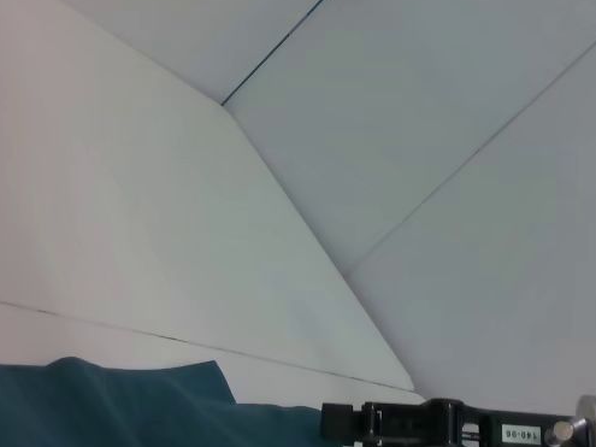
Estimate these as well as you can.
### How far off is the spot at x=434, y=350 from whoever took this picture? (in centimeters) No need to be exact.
~94 cm

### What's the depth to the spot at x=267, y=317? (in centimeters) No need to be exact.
~71 cm

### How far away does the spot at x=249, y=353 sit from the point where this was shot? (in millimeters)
~625 mm

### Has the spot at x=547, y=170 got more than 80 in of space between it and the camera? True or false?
false

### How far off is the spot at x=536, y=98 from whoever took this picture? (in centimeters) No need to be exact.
~93 cm

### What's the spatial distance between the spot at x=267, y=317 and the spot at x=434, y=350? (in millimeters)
~308 mm

